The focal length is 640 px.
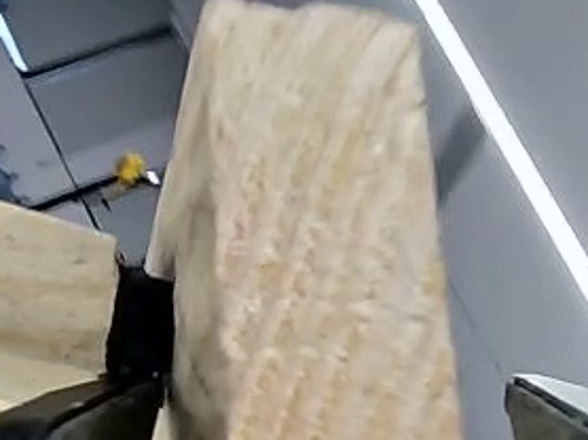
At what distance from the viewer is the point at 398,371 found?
0.236 ft

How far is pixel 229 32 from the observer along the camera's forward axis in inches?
3.45

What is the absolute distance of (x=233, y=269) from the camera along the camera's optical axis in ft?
0.244

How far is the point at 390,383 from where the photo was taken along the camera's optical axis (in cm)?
7.1

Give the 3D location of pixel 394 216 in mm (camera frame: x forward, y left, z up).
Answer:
(81, -13, 0)

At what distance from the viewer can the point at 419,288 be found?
0.077 meters

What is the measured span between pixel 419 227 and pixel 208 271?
0.087ft

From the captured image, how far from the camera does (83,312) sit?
0.099 metres

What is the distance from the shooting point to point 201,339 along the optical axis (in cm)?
7.8

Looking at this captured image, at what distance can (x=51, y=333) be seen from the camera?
3.82 inches

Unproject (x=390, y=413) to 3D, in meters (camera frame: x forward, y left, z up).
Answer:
(0.069, -0.011, -0.022)

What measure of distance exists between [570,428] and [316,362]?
3.0cm

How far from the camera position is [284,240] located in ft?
0.253

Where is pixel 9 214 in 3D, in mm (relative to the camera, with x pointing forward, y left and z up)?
(102, 42, 0)
